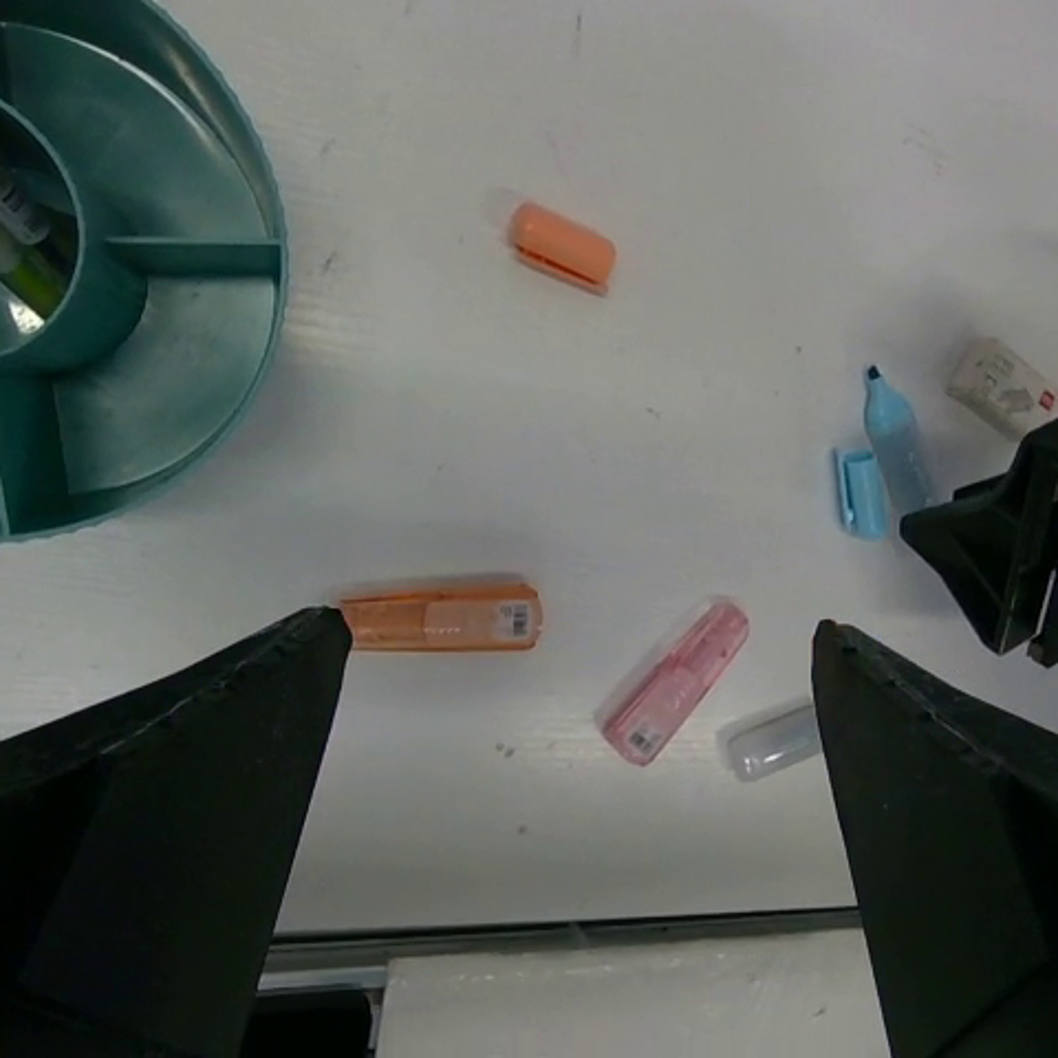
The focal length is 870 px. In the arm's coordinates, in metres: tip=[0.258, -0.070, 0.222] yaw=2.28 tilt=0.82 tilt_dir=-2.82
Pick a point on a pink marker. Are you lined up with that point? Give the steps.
Pink marker: at (684, 677)
Spot straight below the gripper: (396, 510)
Error right in the image: about 0.124 m
Error up in the image: about -0.079 m
Image right, in the arm's axes = (cos(yaw), sin(yaw)) = (cos(2.28), sin(2.28)) = (-0.651, 0.759)
Image up, in the arm's axes = (-sin(yaw), cos(yaw)) = (-0.759, -0.651)
Move = error right * image right + error up * image up = 0.124 * (-0.651, 0.759) + (-0.079) * (-0.759, -0.651) = (-0.021, 0.146) m
New position = tip + move = (0.258, -0.070) + (-0.021, 0.146) = (0.237, 0.076) m
Distance to move = sqrt((-0.021)^2 + 0.146^2) = 0.148 m
Lined up (within 0.02 m)? 0.148 >= 0.02, so no
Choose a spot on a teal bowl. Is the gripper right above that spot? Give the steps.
Teal bowl: at (42, 424)
Spot straight below the gripper: (396, 510)
Error right in the image: about -0.110 m
Error up in the image: about 0.035 m
Image right, in the arm's axes = (cos(yaw), sin(yaw)) = (cos(2.28), sin(2.28)) = (-0.651, 0.759)
Image up, in the arm's axes = (-sin(yaw), cos(yaw)) = (-0.759, -0.651)
Move = error right * image right + error up * image up = -0.110 * (-0.651, 0.759) + 0.035 * (-0.759, -0.651) = (0.045, -0.106) m
New position = tip + move = (0.258, -0.070) + (0.045, -0.106) = (0.303, -0.176) m
Distance to move = sqrt(0.045^2 + (-0.106)^2) = 0.115 m
Lined up (within 0.02 m)? 0.115 >= 0.02, so no
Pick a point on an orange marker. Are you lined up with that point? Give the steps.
Orange marker: at (463, 616)
Spot straight below the gripper: (396, 510)
Error right in the image: about 0.024 m
Error up in the image: about -0.042 m
Image right, in the arm's axes = (cos(yaw), sin(yaw)) = (cos(2.28), sin(2.28)) = (-0.651, 0.759)
Image up, in the arm's axes = (-sin(yaw), cos(yaw)) = (-0.759, -0.651)
Move = error right * image right + error up * image up = 0.024 * (-0.651, 0.759) + (-0.042) * (-0.759, -0.651) = (0.016, 0.046) m
New position = tip + move = (0.258, -0.070) + (0.016, 0.046) = (0.274, -0.024) m
Distance to move = sqrt(0.016^2 + 0.046^2) = 0.049 m
Lined up (within 0.02 m)? 0.049 >= 0.02, so no
